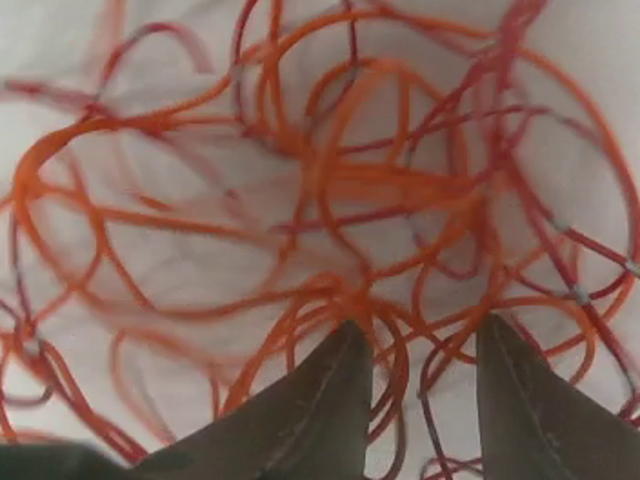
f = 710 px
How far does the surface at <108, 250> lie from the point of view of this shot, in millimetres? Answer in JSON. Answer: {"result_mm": 175}
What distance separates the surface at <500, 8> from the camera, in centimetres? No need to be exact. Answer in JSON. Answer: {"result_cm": 13}
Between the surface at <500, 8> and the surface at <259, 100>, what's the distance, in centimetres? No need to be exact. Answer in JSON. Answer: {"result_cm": 5}
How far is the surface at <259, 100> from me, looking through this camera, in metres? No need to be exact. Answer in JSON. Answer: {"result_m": 0.15}
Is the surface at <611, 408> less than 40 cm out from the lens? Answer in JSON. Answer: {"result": true}
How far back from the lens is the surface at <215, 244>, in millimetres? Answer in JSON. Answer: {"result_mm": 167}
